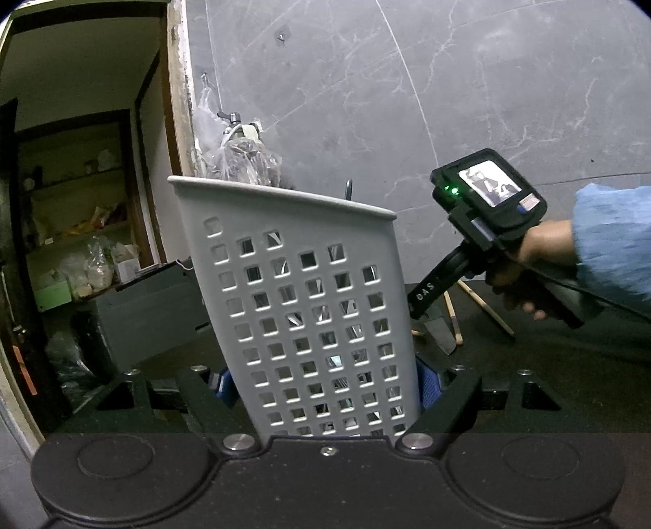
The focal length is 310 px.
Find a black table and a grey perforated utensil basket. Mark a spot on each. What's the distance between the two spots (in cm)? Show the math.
Black table: at (561, 366), depth ≈ 18.6 cm
Grey perforated utensil basket: at (300, 309), depth ≈ 9.3 cm
Offset across the image ≈ 20.1 cm
Depth offset = 18.6 − 9.3 = 9.3 cm
Total distance = √(offset across the image² + depth offset²) = √(20.1² + 9.3²) = 22.1 cm
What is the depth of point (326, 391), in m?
0.099
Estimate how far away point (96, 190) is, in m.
1.479
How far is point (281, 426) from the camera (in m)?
0.101
